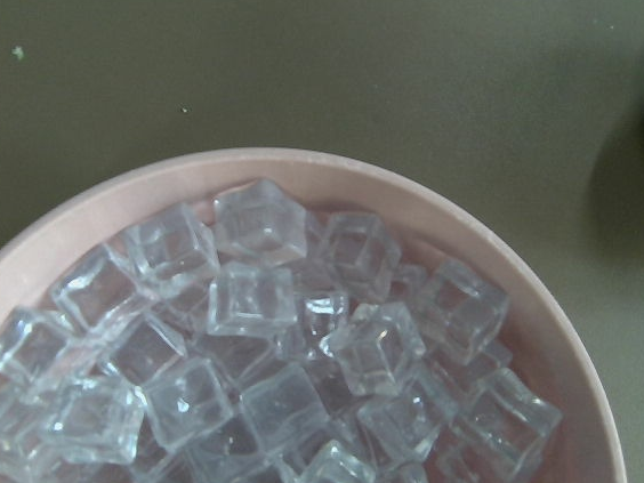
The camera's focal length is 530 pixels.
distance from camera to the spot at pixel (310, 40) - 26.3 centimetres
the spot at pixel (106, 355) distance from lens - 17.7 centimetres
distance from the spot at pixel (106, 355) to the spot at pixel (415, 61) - 19.6 centimetres
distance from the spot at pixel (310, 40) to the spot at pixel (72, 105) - 11.9 centimetres
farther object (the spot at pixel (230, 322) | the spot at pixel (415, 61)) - The spot at pixel (415, 61)
